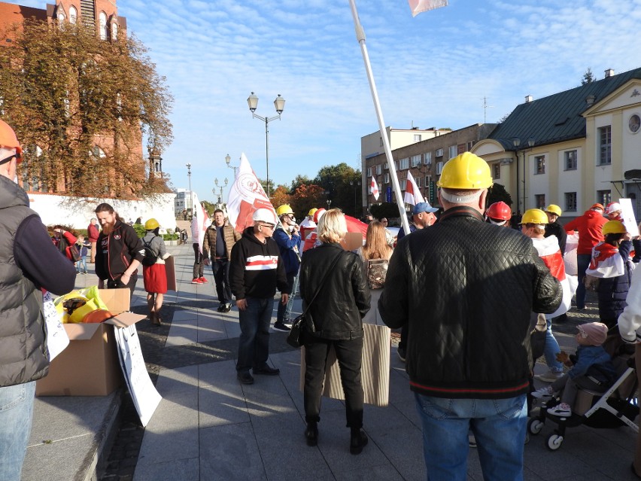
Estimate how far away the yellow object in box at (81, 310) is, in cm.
459.2
